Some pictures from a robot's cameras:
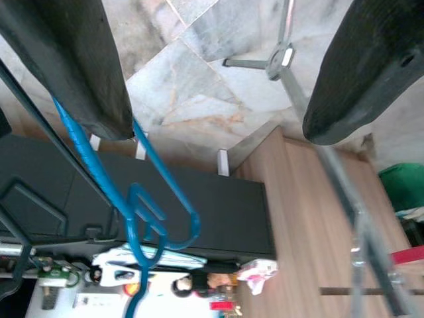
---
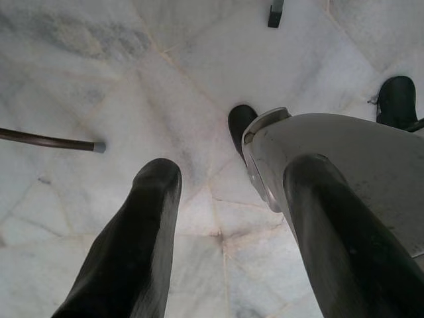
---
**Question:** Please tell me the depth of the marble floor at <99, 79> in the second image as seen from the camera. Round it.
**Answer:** 0.57 m

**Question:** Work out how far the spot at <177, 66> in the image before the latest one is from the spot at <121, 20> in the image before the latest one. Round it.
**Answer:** 0.23 m

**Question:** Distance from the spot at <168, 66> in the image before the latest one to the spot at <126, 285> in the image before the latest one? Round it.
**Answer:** 0.88 m

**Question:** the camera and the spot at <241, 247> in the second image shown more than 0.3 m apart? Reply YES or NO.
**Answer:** YES

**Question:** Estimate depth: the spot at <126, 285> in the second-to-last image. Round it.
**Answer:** 1.07 m

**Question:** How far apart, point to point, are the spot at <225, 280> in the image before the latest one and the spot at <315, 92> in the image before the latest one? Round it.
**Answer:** 1.15 m

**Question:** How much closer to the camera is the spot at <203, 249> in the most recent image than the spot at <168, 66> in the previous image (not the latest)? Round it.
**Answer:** 0.30 m

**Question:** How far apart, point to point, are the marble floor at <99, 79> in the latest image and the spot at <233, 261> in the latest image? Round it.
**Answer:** 0.52 m

